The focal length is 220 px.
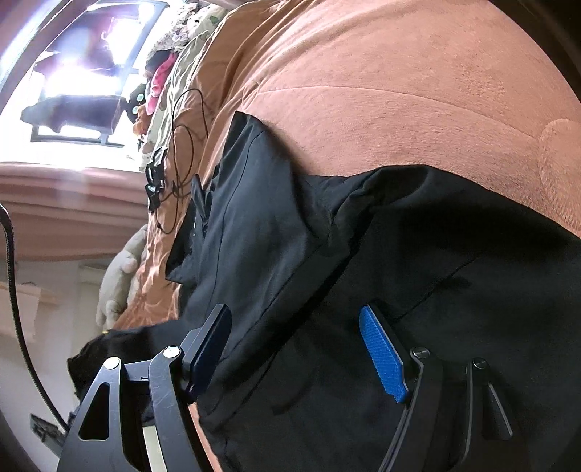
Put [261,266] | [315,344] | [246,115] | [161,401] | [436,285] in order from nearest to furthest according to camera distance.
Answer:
[161,401] → [436,285] → [315,344] → [261,266] → [246,115]

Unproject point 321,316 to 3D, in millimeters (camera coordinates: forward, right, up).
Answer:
(138, 17, -42)

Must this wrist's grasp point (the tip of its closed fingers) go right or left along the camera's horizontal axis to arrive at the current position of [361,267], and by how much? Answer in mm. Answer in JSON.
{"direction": "right", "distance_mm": 36}

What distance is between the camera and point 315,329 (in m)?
0.14

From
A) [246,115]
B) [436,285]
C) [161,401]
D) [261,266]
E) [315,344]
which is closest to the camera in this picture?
[161,401]

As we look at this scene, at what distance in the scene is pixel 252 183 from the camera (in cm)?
18.5

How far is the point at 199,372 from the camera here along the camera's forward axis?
0.07 metres

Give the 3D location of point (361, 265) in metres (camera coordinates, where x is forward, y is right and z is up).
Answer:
(0.120, 0.037, -0.009)

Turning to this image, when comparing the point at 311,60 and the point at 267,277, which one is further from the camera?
the point at 311,60

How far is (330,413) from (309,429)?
0.098 feet

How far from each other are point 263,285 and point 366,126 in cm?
13.2

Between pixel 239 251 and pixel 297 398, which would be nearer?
pixel 297 398

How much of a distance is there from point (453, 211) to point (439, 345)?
0.199 feet

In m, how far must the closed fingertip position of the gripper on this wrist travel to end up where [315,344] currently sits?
0.03

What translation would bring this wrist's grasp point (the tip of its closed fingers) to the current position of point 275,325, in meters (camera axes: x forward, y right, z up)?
(0.018, -0.014, -0.015)

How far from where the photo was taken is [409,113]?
0.336 ft

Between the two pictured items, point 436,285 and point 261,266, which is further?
point 261,266

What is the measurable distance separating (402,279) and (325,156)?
0.348 ft

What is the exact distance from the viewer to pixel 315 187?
148 millimetres

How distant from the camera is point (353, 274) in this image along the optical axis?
0.12 metres

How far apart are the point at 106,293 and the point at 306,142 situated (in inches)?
46.29

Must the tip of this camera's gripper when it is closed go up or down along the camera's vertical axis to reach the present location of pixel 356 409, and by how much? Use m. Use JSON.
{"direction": "down", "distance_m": 0.058}

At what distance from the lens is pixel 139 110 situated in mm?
1167

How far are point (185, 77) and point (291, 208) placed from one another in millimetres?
775

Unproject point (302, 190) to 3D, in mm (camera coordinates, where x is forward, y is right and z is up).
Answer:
(151, 6, 40)

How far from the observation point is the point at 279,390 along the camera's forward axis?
15.7 cm

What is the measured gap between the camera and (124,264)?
0.89m
